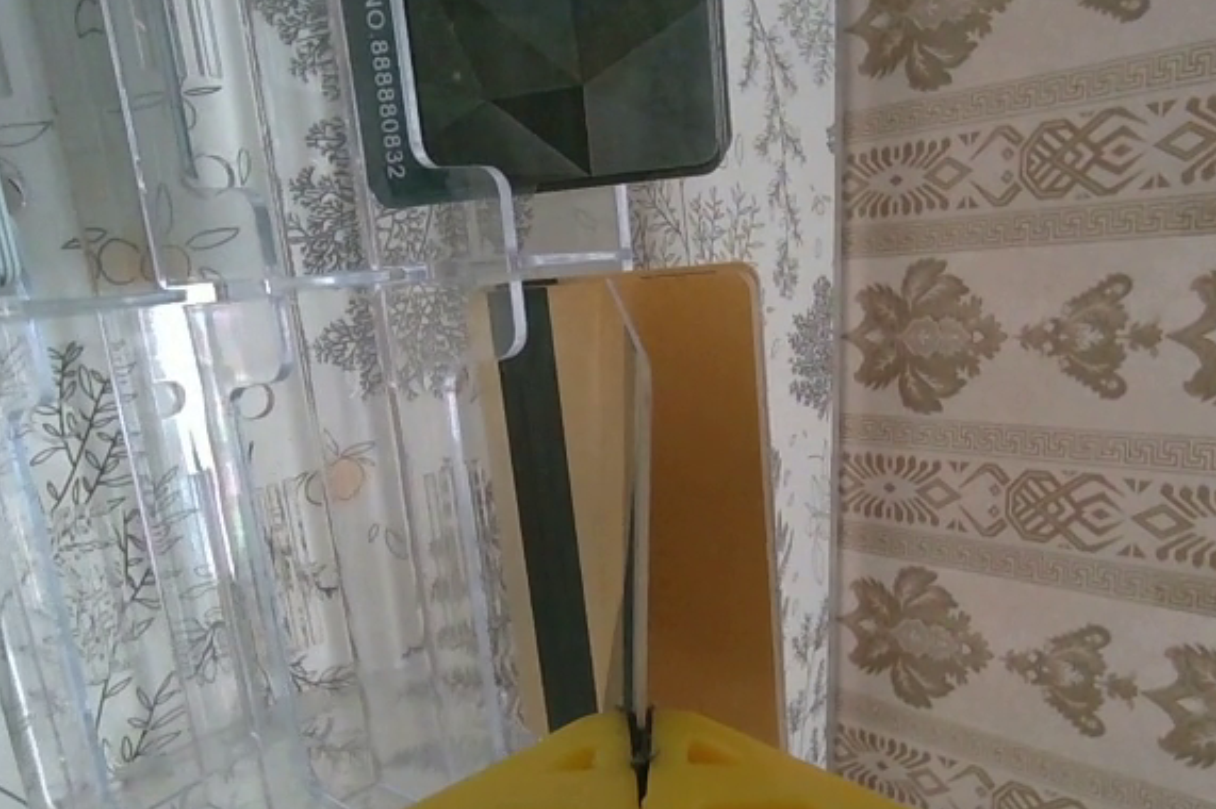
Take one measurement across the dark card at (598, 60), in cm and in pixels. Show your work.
Actual size: about 4.6 cm
Endpoints: (401, 60), (722, 60)
Size in the image = 722 - 401 = 321 px
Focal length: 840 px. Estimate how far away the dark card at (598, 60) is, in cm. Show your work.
Depth = focal length * actual size / size in the image = 840 * 4.6 / 321 = 12.0 cm
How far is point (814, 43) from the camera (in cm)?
33.4
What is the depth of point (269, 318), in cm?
18.6
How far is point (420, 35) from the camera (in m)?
0.119
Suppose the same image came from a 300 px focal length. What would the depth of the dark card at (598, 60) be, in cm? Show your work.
Depth = focal length * actual size / size in the image = 300 * 4.6 / 321 = 4.3 cm
